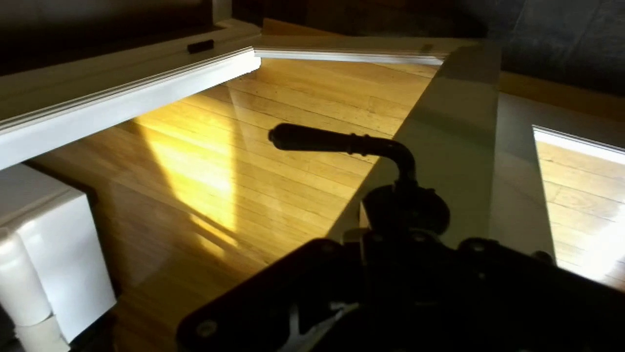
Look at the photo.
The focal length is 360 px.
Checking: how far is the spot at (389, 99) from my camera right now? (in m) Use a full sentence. The spot at (389, 99) lies at roughly 1.24 m from the camera.
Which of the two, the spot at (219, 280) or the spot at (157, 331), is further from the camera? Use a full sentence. Measured from the camera, the farther of the spot at (219, 280) and the spot at (157, 331) is the spot at (157, 331).
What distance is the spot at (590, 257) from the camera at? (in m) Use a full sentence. The camera is separated from the spot at (590, 257) by 1.21 m.
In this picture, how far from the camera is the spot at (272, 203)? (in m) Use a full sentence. The range from the camera to the spot at (272, 203) is 1.75 m.
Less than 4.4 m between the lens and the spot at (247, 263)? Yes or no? yes
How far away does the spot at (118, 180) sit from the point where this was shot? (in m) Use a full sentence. Measured from the camera, the spot at (118, 180) is 2.24 m away.
